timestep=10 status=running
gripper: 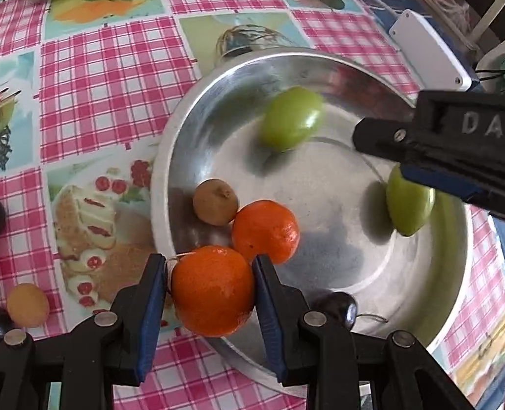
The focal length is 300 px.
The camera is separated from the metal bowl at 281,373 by 6.9 cm.
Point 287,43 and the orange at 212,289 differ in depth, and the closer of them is the orange at 212,289.
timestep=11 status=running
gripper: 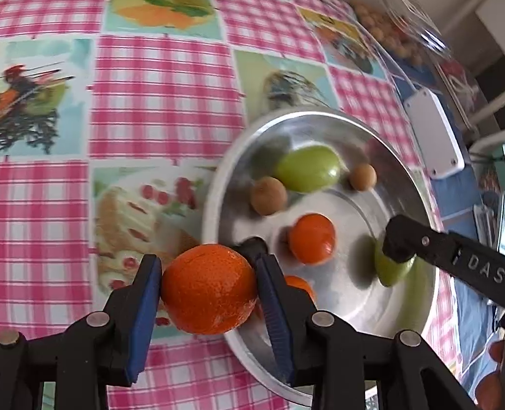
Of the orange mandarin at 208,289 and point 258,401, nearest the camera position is the orange mandarin at 208,289.
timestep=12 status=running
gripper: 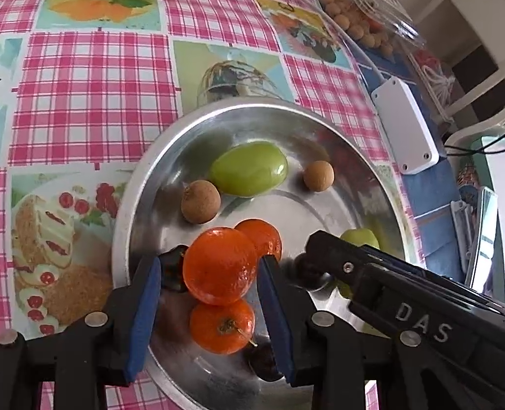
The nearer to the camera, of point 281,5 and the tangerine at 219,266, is the tangerine at 219,266.
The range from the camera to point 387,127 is 34.5 cm.
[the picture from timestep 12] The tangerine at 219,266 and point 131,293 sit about 5.9 cm from each other.
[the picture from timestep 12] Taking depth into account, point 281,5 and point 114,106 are 28.9 cm apart.
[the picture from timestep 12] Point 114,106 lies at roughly 19.0 cm from the camera.
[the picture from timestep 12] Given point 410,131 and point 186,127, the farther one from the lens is point 410,131.
